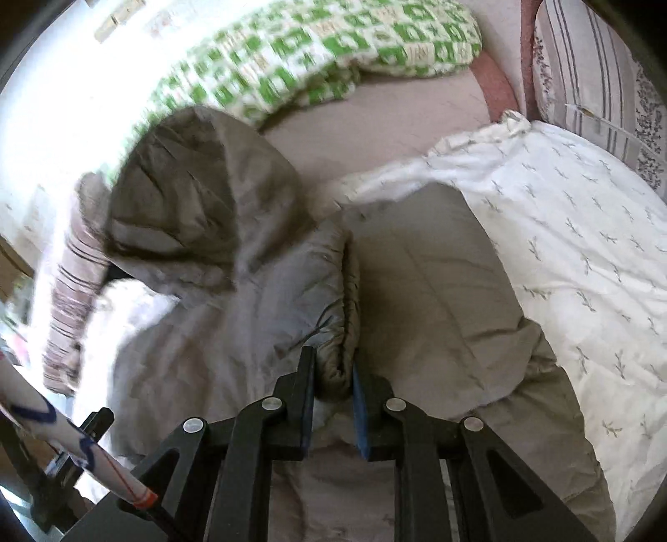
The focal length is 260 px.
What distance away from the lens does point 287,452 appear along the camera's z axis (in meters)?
0.06

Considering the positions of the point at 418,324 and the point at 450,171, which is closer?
the point at 418,324

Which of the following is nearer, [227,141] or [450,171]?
[227,141]

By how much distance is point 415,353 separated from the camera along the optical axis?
0.15 m

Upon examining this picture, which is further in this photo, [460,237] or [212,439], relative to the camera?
[460,237]

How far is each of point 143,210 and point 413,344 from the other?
1.100ft

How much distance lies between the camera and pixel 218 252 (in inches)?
13.45

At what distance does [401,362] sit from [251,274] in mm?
209

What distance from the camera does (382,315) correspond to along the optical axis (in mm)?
163

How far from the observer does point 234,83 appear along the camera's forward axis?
0.22m

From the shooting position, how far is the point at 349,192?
1.210ft

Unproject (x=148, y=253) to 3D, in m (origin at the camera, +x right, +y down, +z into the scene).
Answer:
(-0.256, -0.048, 0.295)

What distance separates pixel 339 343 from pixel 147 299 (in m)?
0.52

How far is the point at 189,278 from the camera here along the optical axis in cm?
32.8

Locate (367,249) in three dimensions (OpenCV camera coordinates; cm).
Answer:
(3.0, -3.0, 20.2)

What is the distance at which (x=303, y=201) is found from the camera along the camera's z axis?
0.30 m

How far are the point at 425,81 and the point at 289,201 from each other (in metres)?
0.29

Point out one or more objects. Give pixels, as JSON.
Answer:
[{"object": "jacket", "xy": [259, 325]}, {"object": "bed", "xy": [584, 234]}]
